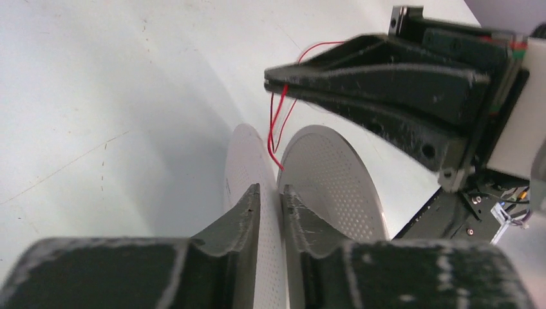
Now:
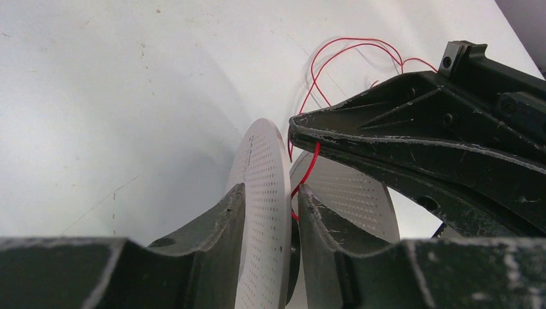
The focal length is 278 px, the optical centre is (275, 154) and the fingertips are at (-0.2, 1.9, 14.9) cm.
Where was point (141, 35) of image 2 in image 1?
[144, 12]
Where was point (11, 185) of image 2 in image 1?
[13, 126]
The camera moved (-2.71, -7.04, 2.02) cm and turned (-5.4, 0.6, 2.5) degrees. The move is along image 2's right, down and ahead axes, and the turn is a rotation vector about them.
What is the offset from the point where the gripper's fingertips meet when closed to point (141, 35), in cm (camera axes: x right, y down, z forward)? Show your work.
Same point in image 1: (144, 12)
Lens distortion: small
Corrected for the turn = (144, 12) rotated by (5.4, -0.6, -2.5) degrees = (126, -17)
Parallax in y = -17 - 35 = -52 px
Pixels from centre = -17 - 154 = -171 px
Depth = (focal length · move down - pixels from centre · move ahead) / parallax = (278 · (-7.04) - (-171) · 2.02) / (-52) = (-1957.12 - (-345.42)) / (-52) = -1611.7 / (-52) = 31.0 cm
Right of the camera ≈ -15.0 cm
Down from the camera ≈ -13.4 cm
From the fingertips = (right, down, depth) - fingertips = (-15.0, -13.4, 31.0) - (-0.2, 1.9, 14.9) = (-14.8, -15.3, 16.1) cm
If I closed now, would that point be between the fingertips? no
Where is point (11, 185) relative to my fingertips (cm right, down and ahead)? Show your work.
Same point in image 1: (13, 126)
Lens distortion: small
Corrected for the turn = (13, 126) rotated by (5.4, -0.6, -2.5) degrees = (3, 111)
Parallax in y = 111 - 185 = -74 px
Pixels from centre = 111 - 154 = -43 px
Depth = (focal length · move down - pixels from centre · move ahead) / parallax = (278 · (-7.04) - (-43) · 2.02) / (-74) = (-1957.12 - (-86.86)) / (-74) = -1870.26 / (-74) = 25.3 cm
Right of the camera ≈ -24.3 cm
Down from the camera ≈ 2.8 cm
From the fingertips = (right, down, depth) - fingertips = (-24.3, 2.8, 25.3) - (-0.2, 1.9, 14.9) = (-24.1, 0.9, 10.4) cm
If I closed now, would that point be between the fingertips? no
